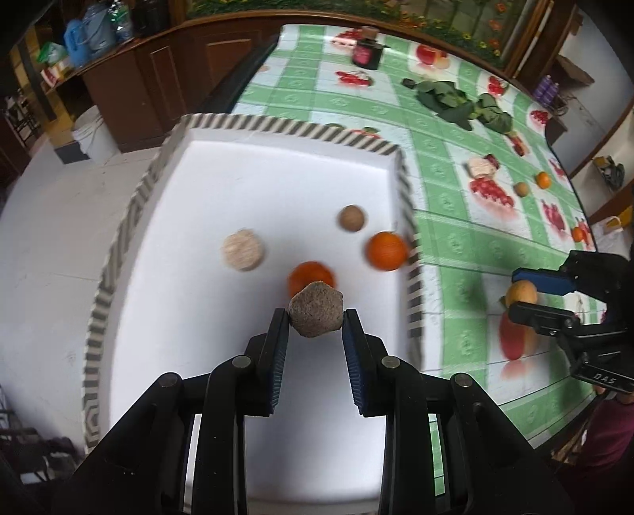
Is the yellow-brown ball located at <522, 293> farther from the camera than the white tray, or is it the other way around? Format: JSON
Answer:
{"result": "white tray"}
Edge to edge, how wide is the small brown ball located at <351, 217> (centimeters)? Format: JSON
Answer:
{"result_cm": 2.3}
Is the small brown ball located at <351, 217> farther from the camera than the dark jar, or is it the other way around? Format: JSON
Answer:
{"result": "dark jar"}
